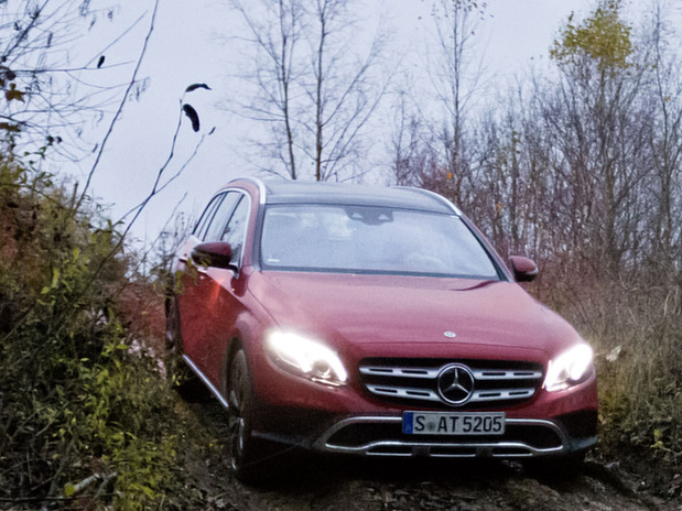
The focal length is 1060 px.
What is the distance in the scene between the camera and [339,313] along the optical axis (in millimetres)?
6494

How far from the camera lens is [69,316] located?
6.52 m

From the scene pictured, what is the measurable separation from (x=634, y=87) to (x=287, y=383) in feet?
83.3

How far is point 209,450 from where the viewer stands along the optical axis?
757cm

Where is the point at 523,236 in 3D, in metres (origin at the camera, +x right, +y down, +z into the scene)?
(3.60, -0.38, 20.69)

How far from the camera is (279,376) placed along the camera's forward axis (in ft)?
20.8

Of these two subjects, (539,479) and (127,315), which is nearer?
(539,479)

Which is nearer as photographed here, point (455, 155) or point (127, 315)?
point (127, 315)

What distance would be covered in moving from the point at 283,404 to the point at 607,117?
2165 centimetres

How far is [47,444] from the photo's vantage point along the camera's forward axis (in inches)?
226

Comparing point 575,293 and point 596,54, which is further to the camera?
point 596,54

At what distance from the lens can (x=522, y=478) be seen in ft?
22.7

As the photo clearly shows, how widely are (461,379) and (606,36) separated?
25.3m

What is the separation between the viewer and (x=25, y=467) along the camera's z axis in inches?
208

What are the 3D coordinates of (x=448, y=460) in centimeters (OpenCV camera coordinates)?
(68, 129, 654)

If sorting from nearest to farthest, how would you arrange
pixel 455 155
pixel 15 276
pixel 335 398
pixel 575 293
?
1. pixel 335 398
2. pixel 15 276
3. pixel 575 293
4. pixel 455 155

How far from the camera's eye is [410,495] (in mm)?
6431

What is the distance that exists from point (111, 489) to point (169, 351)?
4.54 m

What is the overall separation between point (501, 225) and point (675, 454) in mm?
14035

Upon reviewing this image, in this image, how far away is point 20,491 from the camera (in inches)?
184

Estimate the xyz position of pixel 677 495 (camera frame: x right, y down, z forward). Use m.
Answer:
(2.27, 1.62, 6.95)

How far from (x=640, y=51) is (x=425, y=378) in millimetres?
27874

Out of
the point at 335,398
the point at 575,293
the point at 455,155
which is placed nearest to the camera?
the point at 335,398
